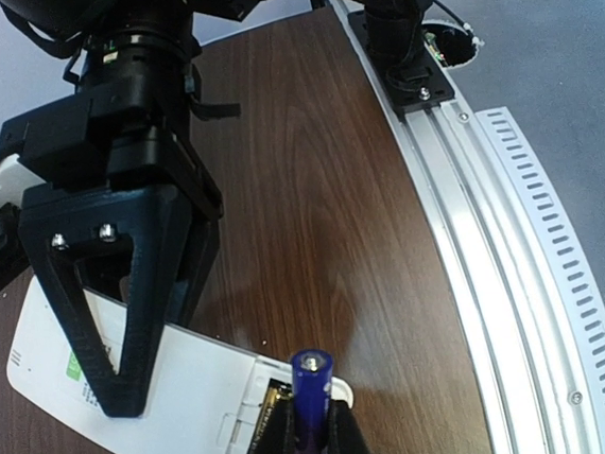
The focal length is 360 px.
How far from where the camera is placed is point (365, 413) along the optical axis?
0.24 m

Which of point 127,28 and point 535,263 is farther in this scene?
point 535,263

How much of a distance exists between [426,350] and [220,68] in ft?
1.39

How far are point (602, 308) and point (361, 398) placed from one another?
0.21 meters

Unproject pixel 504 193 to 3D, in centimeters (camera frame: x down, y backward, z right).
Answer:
(-3.0, -28.4, 18.0)

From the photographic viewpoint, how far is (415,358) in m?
0.25

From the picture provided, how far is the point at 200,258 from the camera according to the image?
14.0cm

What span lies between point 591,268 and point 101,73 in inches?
14.30

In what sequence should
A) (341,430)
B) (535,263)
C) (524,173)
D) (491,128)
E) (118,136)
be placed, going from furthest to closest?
(491,128), (524,173), (535,263), (118,136), (341,430)

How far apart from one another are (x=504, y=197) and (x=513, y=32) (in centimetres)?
26.2

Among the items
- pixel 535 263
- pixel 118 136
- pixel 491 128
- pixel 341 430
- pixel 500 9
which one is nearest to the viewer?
pixel 341 430

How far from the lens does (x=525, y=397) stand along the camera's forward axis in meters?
0.21

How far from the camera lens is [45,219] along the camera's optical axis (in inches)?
3.99

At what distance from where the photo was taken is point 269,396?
10.8 centimetres

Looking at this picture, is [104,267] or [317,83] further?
[317,83]

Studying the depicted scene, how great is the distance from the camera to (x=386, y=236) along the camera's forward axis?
0.30m

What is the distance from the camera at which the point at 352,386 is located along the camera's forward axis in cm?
24.9

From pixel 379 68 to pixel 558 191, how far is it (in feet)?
0.75

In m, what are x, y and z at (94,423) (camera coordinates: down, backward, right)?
(0.071, -0.102, -0.076)

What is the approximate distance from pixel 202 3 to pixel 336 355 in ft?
0.83

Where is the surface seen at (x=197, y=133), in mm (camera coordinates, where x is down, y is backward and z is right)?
(-111, -401, -124)

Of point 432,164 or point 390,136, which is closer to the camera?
point 432,164

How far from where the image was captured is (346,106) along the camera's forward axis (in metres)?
0.37
